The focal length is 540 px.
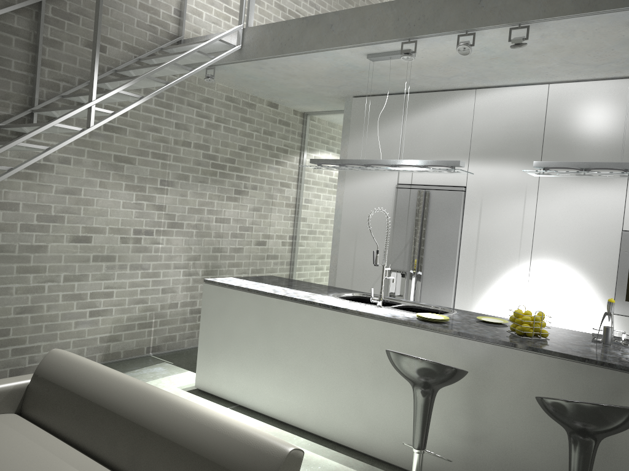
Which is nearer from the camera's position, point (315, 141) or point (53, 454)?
point (53, 454)

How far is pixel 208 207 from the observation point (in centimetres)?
616

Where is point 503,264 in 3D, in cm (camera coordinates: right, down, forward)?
(176, 27, 508)

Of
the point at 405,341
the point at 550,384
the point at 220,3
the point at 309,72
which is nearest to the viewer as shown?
the point at 550,384

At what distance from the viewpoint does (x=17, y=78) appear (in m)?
4.40

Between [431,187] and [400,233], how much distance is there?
57 centimetres

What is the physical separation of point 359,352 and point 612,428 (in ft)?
5.70

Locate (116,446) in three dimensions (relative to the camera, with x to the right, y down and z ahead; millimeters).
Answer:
(-912, 974, 2507)

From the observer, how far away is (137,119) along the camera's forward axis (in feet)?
17.5

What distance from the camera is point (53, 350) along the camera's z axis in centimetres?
313

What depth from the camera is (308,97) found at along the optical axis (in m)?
6.44

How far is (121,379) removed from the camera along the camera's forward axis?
2717 millimetres

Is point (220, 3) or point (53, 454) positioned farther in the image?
point (220, 3)

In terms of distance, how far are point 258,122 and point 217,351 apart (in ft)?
10.3

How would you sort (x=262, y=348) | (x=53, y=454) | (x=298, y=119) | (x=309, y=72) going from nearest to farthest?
1. (x=53, y=454)
2. (x=262, y=348)
3. (x=309, y=72)
4. (x=298, y=119)

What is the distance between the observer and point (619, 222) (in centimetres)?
453

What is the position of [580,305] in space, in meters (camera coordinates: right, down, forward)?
(2.29, 0.60, 4.68)

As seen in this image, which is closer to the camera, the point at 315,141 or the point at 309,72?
the point at 309,72

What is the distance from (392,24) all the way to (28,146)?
9.05 feet

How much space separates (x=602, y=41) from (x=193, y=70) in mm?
3183

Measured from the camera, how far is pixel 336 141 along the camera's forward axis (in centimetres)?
704

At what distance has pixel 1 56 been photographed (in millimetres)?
4292

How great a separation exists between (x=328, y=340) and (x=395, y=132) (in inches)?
108
